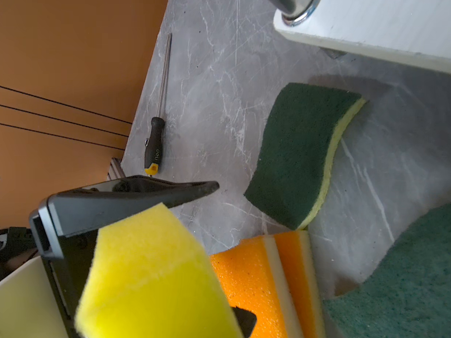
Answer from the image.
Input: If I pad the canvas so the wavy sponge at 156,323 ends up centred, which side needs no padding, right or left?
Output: right
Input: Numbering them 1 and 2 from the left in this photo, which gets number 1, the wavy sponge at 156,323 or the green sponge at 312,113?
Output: the wavy sponge
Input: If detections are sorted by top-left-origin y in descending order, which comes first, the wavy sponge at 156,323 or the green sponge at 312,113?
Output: the wavy sponge
